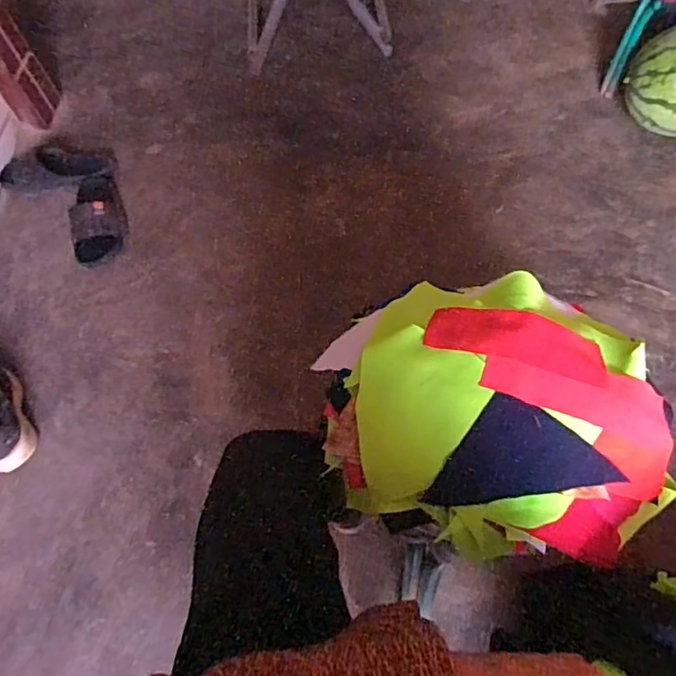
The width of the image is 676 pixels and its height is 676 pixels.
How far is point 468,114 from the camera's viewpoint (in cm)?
141.4

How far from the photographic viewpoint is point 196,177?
137.3cm

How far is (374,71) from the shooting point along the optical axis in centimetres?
148.4

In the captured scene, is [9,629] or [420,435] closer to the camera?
[420,435]

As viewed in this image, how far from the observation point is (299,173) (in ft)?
4.343

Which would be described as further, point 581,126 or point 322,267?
point 581,126

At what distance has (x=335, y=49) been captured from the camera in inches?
58.35

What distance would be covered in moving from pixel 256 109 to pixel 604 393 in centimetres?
121.5

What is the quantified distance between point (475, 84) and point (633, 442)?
4.101 feet

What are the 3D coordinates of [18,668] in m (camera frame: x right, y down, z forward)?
(-0.467, 0.484, 0.903)

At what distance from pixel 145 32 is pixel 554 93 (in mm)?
1223

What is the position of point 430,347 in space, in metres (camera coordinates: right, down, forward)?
(0.091, 0.009, 0.543)

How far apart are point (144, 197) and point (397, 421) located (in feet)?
3.446

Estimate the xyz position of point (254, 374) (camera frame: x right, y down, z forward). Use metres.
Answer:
(-0.157, 0.068, 1.099)

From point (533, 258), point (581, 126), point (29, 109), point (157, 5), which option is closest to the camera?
point (533, 258)

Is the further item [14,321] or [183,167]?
[183,167]

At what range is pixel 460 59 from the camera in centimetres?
151.4

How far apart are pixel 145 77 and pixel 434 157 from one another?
854mm

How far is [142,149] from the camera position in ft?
4.710

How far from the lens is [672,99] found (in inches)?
46.08

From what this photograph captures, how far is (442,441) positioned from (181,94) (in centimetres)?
134.2

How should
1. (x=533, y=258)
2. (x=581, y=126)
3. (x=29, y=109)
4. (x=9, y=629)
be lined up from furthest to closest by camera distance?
1. (x=29, y=109)
2. (x=581, y=126)
3. (x=533, y=258)
4. (x=9, y=629)

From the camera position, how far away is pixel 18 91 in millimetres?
1440
